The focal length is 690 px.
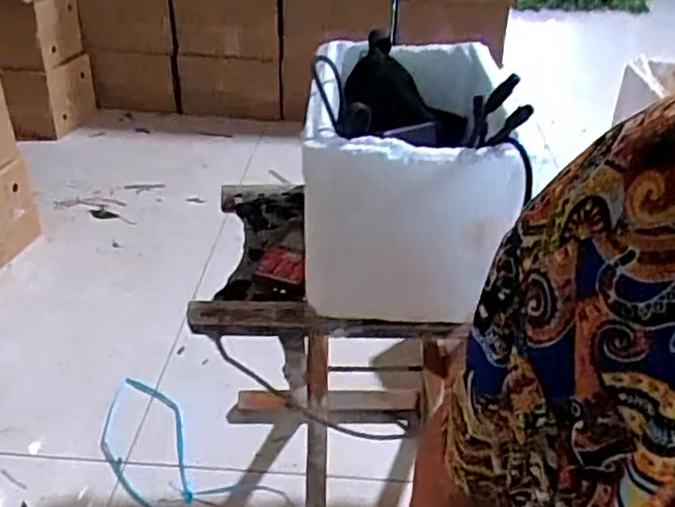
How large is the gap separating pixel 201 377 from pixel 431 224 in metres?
0.731

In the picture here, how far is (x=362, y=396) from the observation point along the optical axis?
3.583 ft

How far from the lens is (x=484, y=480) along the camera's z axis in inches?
16.39

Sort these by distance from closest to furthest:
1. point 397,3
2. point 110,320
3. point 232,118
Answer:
point 110,320 → point 397,3 → point 232,118

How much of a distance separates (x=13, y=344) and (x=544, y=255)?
3.787ft

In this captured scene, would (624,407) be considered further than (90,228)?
No

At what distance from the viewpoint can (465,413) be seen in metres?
0.382

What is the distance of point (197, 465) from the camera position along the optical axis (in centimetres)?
100.6

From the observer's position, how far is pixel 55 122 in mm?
2652

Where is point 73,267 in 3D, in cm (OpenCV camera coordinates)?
(-59.6, 3.0, 154.9)

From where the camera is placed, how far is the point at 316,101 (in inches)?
25.17

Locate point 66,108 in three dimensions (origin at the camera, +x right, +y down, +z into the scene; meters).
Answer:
(-1.028, -0.549, 2.602)

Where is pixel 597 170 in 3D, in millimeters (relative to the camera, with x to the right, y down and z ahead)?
(98, -31, 260)

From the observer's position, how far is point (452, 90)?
837 mm

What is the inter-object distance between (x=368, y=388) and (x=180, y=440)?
0.300 m

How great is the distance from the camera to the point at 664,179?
0.772 feet

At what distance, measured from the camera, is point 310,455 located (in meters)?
0.890

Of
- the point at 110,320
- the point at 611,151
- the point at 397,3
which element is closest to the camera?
the point at 611,151

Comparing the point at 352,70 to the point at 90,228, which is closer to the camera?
the point at 352,70

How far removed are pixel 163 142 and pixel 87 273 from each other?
1.071 metres

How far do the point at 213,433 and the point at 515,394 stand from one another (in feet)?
2.755

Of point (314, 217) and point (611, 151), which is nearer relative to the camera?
point (611, 151)

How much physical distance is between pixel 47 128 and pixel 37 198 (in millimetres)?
946
